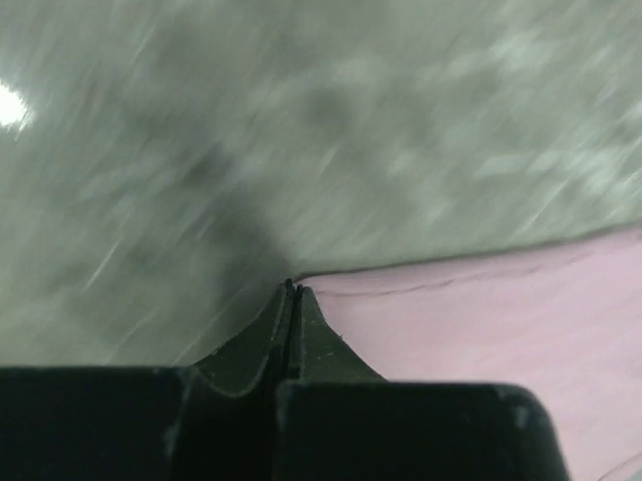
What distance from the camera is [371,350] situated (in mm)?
213

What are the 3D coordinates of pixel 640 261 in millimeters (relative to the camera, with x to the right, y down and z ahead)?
(190, 12, 261)

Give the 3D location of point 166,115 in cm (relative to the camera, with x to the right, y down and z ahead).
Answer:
(-4.6, -3.7, 13.0)

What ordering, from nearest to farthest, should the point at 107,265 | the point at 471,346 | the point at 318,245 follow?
1. the point at 107,265
2. the point at 318,245
3. the point at 471,346

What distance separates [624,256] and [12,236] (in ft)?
0.97

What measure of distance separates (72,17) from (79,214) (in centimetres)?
5.5

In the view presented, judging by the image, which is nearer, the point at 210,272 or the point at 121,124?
the point at 121,124

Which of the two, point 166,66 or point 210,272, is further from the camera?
point 210,272

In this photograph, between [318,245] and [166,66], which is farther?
[318,245]

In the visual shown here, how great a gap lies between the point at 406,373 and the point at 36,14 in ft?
0.69

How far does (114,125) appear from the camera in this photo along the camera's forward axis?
12.5 cm

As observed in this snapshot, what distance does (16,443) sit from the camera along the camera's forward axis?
0.03 m

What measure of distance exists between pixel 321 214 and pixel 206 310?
0.06 meters

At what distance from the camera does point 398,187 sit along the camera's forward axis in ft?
0.57

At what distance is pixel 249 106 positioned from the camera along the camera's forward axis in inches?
5.40

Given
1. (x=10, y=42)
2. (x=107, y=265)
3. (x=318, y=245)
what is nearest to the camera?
(x=10, y=42)

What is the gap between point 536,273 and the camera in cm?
23.1

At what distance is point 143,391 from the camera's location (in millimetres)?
32

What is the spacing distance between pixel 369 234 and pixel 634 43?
0.449 feet

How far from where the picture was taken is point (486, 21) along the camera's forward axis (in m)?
0.15

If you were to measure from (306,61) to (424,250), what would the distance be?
0.10 metres

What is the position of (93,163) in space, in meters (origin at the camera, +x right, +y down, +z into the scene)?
(-0.067, -0.023, 0.128)

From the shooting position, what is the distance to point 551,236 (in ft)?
0.74
